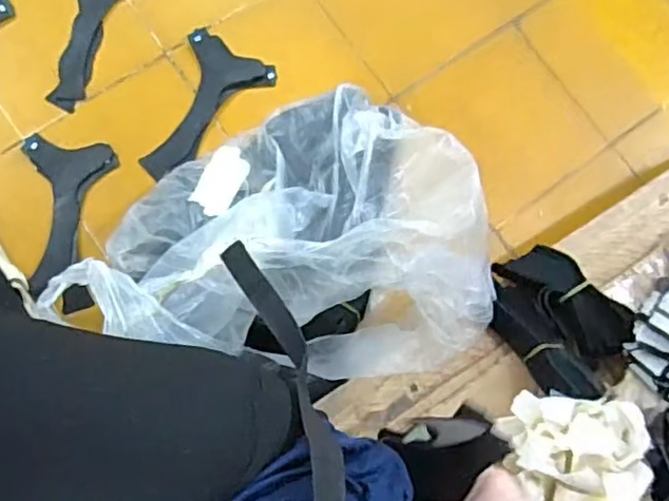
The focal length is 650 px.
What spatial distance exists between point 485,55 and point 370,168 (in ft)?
0.96

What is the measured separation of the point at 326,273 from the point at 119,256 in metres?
0.20

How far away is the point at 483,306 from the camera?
0.62 meters

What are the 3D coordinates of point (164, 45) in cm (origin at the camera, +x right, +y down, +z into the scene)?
(-20.5, -24.2, 77.1)

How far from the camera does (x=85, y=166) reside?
0.71 m

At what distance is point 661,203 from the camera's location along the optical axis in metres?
0.75

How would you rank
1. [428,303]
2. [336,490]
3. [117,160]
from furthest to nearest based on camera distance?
[117,160] > [428,303] > [336,490]

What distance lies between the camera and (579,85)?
0.90m

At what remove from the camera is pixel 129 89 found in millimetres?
751

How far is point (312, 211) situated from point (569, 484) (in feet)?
1.13

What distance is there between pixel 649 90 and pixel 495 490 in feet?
2.04

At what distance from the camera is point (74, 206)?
0.70 metres

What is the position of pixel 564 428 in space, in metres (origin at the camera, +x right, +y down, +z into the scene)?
(0.192, 0.155, 0.587)

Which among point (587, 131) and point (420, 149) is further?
point (587, 131)

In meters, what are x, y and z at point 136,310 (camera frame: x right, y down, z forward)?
(-0.178, 0.053, 0.557)

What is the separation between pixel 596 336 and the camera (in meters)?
0.65

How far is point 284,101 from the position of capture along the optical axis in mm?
802

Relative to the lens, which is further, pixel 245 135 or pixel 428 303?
pixel 245 135

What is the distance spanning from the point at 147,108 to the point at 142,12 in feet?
0.40

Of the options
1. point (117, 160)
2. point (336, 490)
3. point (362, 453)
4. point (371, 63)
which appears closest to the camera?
point (336, 490)

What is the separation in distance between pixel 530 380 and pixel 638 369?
9.3cm

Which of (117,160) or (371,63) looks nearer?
(117,160)

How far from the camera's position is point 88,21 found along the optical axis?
753 millimetres
